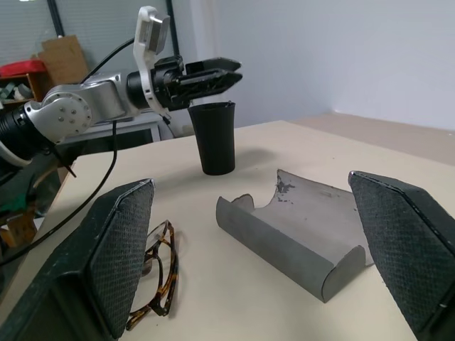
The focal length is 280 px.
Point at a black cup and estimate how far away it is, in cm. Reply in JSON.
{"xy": [217, 163], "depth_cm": 48.1}
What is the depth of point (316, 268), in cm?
21.5
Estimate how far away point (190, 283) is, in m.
0.248
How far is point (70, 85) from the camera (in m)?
0.345
